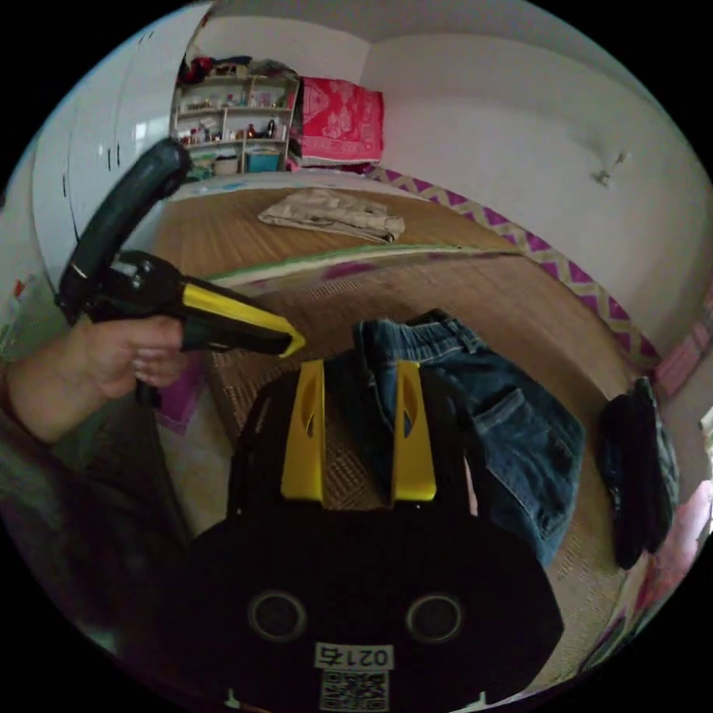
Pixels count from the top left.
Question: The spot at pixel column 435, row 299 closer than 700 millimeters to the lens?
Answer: Yes.

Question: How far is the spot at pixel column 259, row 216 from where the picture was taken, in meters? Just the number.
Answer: 0.577

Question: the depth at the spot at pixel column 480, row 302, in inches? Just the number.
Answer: 20.7

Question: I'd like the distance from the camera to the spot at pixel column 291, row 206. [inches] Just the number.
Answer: 24.1

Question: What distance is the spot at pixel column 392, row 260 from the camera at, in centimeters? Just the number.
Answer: 55.7

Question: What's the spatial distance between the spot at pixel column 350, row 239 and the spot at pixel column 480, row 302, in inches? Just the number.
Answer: 15.6

